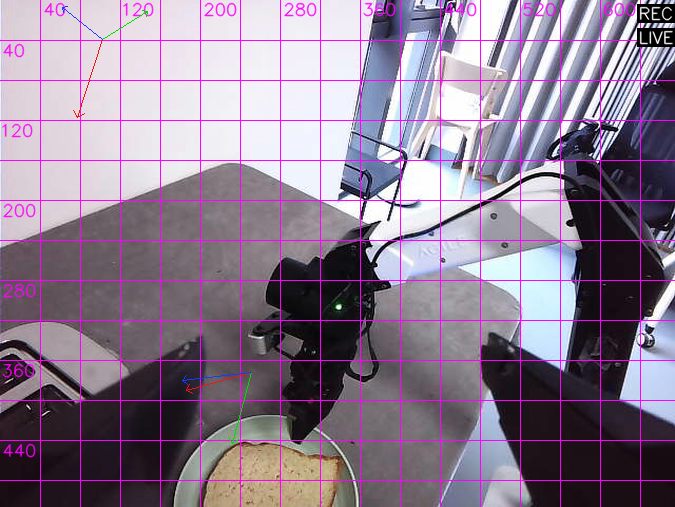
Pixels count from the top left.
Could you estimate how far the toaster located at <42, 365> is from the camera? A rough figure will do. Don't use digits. forty-three centimetres
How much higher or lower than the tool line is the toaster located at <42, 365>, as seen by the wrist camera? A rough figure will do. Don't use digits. seventeen centimetres down
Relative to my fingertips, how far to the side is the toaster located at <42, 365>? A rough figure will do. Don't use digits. twenty-seven centimetres to the left
